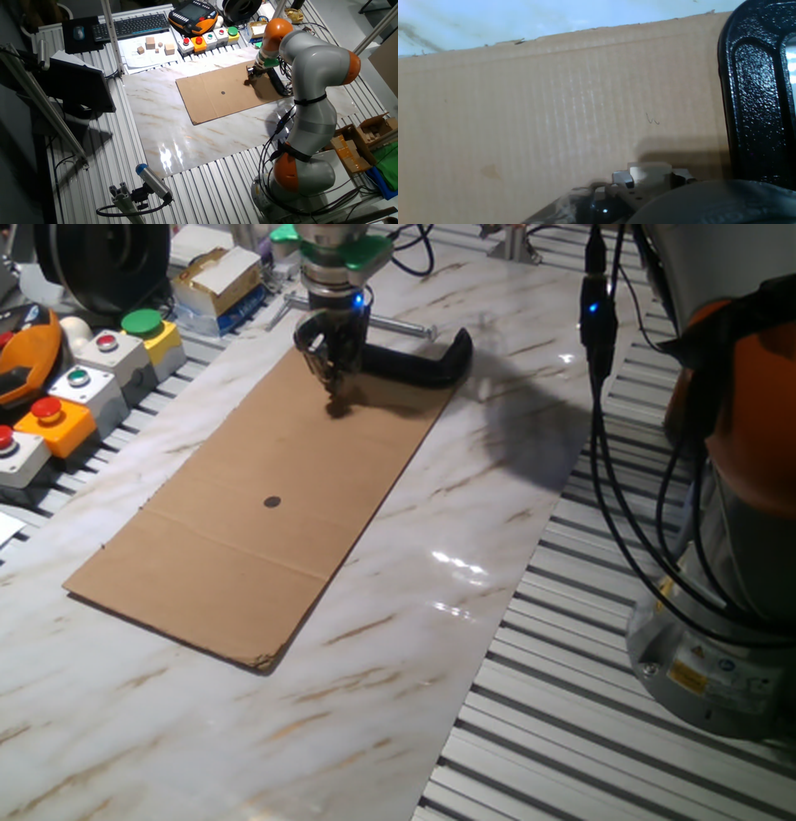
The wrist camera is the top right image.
The estimated depth of the cardboard @ (552, 106) from the camera is 9 inches.
The point at (783, 58) sits 9 inches from the camera.
The range from the camera to the point at (662, 110) is 9 inches.
From where the picture was taken, the point at (548, 29) is about 9 inches away.
